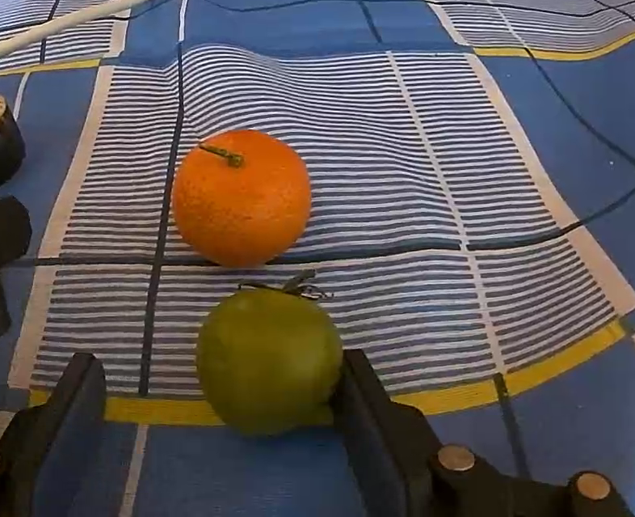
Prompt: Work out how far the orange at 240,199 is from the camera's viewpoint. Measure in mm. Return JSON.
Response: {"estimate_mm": 125}

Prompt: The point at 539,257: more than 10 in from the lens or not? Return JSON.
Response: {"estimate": false}

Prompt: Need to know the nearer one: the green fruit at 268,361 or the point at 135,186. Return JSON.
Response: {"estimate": "green fruit at 268,361"}

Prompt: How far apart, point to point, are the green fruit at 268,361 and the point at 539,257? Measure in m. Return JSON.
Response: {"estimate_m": 0.098}

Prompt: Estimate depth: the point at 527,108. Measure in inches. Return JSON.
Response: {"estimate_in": 7.7}

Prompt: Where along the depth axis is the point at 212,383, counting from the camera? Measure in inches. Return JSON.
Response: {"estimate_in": 4.1}

